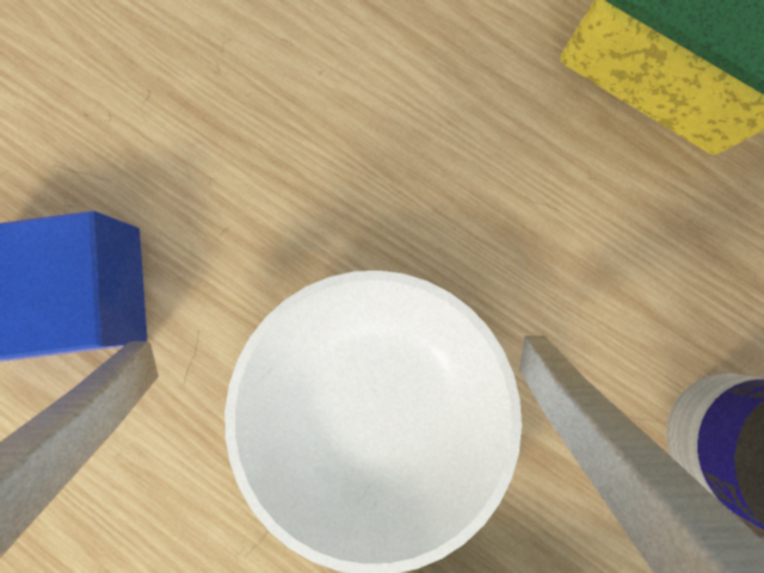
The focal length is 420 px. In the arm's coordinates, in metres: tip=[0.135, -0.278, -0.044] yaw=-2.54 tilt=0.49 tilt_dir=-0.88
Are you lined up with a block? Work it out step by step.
Block: pixel (69, 285)
Spot straight below the gripper: (348, 351)
Gap right in the picture ≈ -0.083 m
Gap up in the picture ≈ 0.023 m
Picture right, in the arm's axes = (cos(yaw), sin(yaw)) = (cos(-2.54), sin(-2.54)) = (-0.824, -0.566)
Picture up, in the arm's axes = (-sin(yaw), cos(yaw)) = (0.566, -0.824)
Move = gap right × picture right + gap up × picture up = -0.083 × (-0.824, -0.566) + 0.023 × (0.566, -0.824) = (0.081, 0.028) m
New position = tip + move = (0.135, -0.278) + (0.081, 0.028) = (0.216, -0.250) m
Distance to move = √(0.081² + 0.028²) = 0.086 m
Lined up (within 0.02 m)? 0.086 ≥ 0.02, so no
